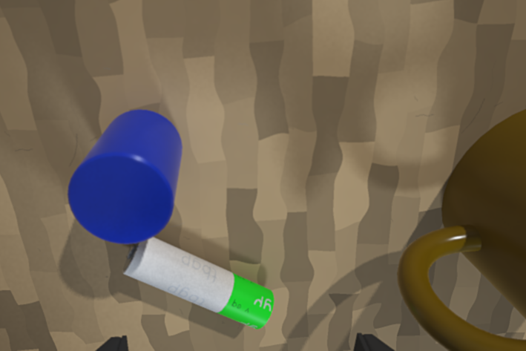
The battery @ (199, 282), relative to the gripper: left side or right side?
The side of the gripper that the battery @ (199, 282) is on is the left.
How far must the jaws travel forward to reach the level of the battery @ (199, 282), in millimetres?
Ignoring sideways offset, the battery @ (199, 282) is ahead of the fingertips along the tool axis by 30 mm.
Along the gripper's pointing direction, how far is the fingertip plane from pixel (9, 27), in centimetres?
The gripper's remaining advance to be level with pixel (9, 27) is 4.5 cm.
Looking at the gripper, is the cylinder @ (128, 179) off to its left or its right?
Relative to my fingers, the cylinder @ (128, 179) is on my left.
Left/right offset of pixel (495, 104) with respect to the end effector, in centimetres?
The sideways correction needed to align the end effector with pixel (495, 104) is 9.8 cm to the right.
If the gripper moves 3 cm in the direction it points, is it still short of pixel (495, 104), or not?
yes
